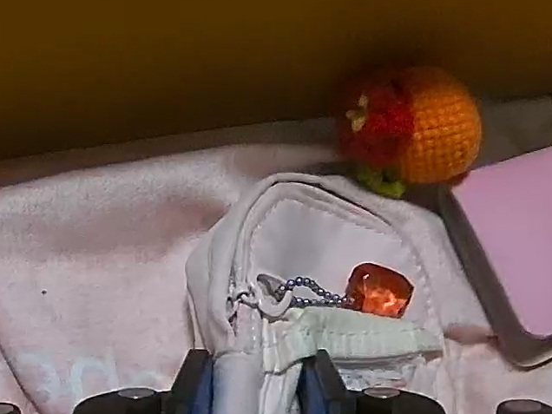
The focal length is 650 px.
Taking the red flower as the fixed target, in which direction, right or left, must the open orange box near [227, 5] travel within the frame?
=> Right.
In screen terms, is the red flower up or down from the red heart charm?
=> Up.
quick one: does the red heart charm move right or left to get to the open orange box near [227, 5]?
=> Left.
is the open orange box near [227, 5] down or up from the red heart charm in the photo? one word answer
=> Up.
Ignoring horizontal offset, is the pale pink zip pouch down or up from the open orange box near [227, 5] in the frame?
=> Down.
